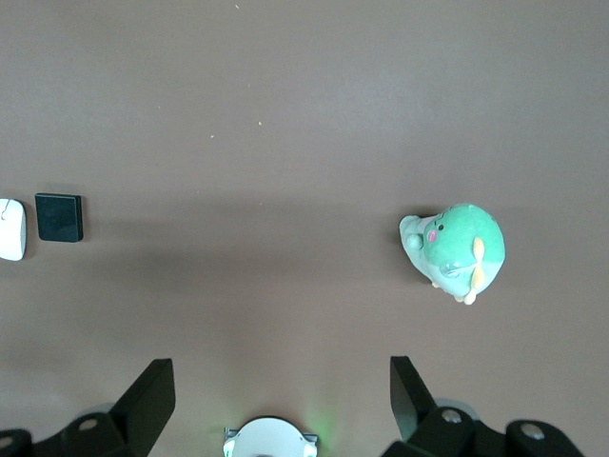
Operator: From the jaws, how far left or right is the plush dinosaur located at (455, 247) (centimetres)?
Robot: Right 20.2 centimetres.
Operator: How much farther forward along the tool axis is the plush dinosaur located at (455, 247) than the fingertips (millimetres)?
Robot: 302 millimetres.
